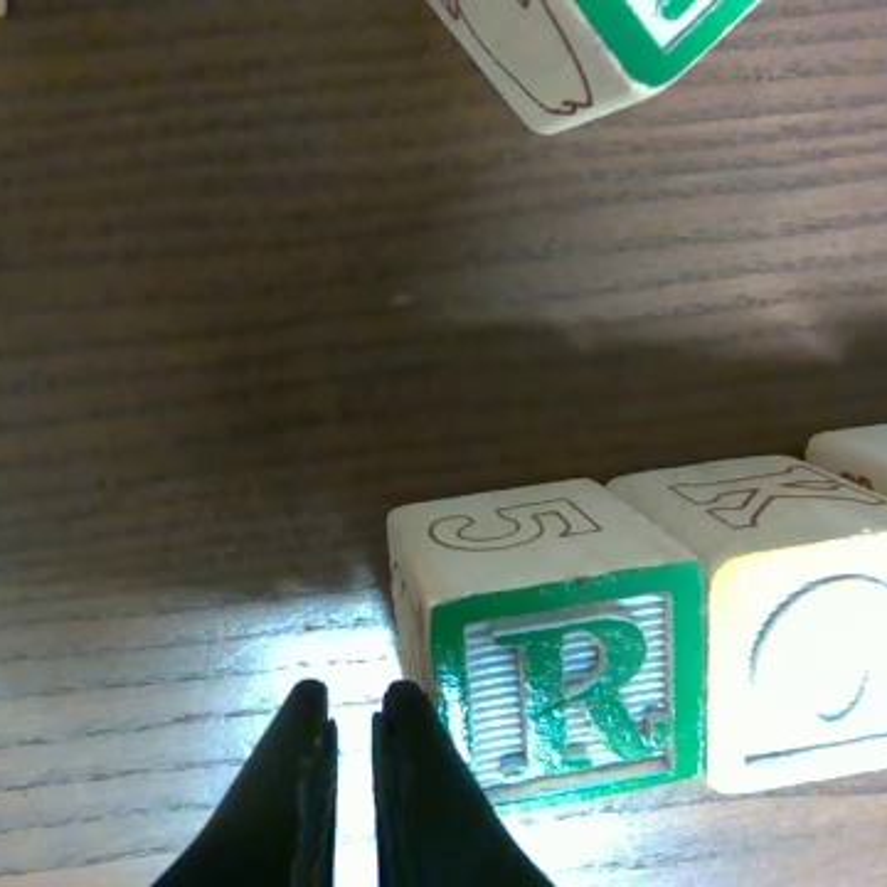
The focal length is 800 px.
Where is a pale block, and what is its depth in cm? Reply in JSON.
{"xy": [831, 565], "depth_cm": 8.5}
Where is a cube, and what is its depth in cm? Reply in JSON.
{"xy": [575, 57], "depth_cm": 7.6}
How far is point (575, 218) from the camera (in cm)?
10.3
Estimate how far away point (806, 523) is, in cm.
8.9
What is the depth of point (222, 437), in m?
0.105
